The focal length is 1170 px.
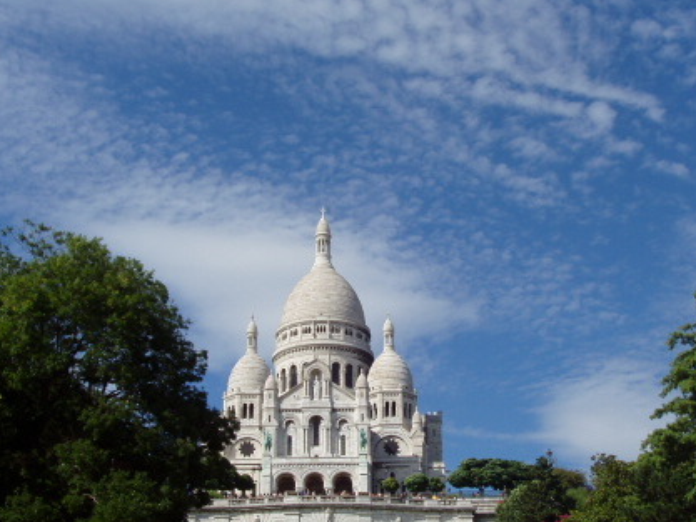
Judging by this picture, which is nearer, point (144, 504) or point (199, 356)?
point (144, 504)

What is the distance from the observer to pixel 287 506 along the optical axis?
72.1m

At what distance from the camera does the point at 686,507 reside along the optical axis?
3682 centimetres

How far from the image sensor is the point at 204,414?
29.8 m

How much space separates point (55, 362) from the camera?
1081 inches

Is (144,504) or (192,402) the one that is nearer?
(144,504)

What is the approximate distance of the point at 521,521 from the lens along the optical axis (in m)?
68.8

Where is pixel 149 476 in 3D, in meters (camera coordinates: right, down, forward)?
(-4.66, 5.05, 27.33)

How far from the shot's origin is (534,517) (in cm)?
6866

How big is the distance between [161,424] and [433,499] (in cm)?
4976

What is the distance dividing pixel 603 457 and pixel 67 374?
144ft

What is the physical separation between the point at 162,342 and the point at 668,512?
58.2 feet

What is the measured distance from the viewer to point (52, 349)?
91.4 ft

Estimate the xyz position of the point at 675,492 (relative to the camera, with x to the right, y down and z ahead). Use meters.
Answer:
(10.68, 7.57, 37.71)

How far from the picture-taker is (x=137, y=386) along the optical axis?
93.5ft

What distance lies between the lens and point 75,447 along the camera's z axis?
26378 mm

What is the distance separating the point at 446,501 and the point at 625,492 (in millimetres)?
25040

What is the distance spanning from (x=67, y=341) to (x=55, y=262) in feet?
6.35

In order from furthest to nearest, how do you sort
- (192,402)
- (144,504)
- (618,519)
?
(618,519)
(192,402)
(144,504)

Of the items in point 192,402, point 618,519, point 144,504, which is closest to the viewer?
point 144,504

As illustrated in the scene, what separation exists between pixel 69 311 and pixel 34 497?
14.5 feet

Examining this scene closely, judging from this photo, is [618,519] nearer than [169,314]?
No

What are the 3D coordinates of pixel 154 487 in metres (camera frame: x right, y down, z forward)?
(-4.37, 5.12, 26.25)
